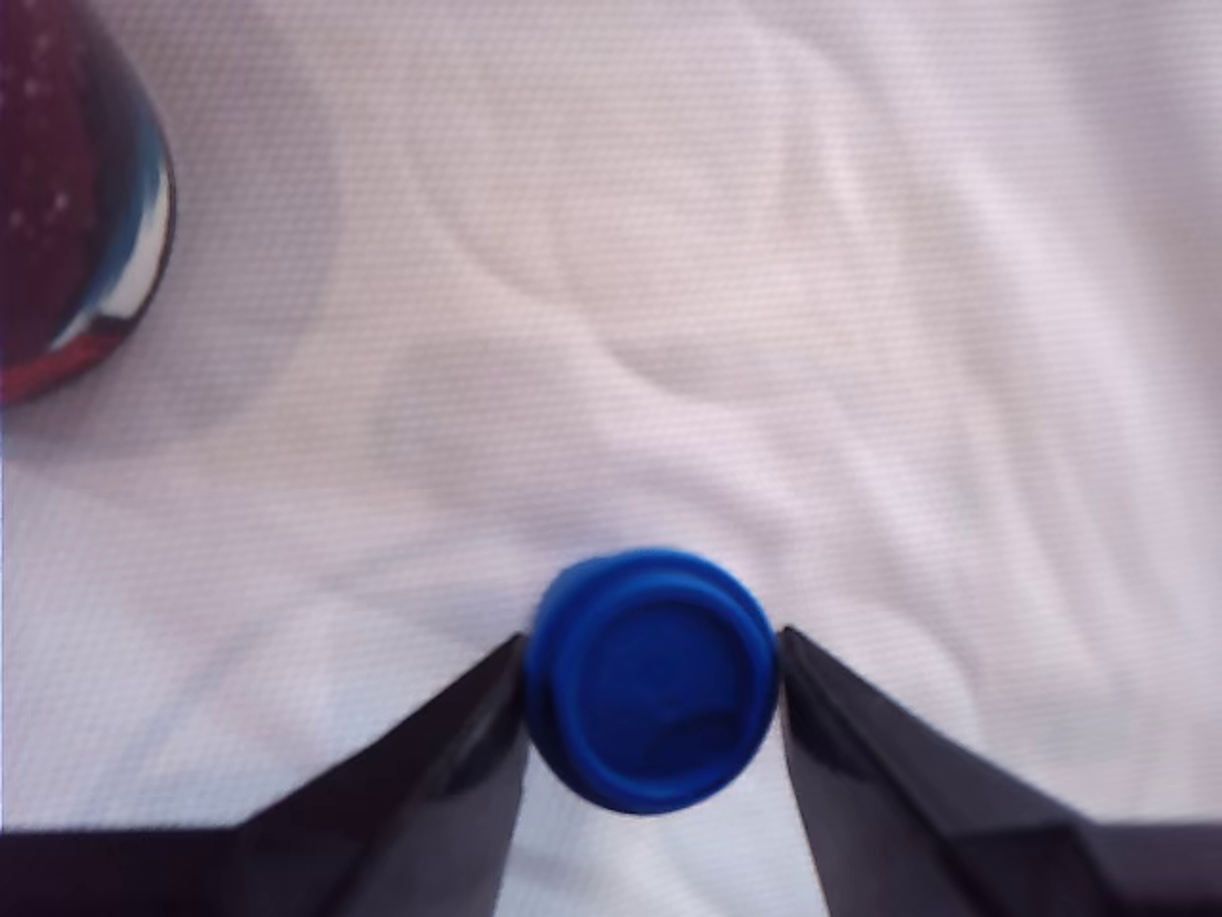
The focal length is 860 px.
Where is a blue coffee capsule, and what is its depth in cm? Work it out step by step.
Position in the image: (650, 679)
Edges: (650, 549), (650, 814)
Apparent span = 814 - 549 = 265 px
Actual span: about 3.3 cm
Distance = focal length * actual span / apparent span = 860 * 3.3 / 265 = 10.7 cm
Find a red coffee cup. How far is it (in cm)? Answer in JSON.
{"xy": [73, 190], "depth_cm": 9.9}
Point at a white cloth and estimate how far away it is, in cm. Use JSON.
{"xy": [802, 285], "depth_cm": 17.7}
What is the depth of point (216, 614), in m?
0.16
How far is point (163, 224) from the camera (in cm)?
14.1
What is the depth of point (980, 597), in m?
0.19
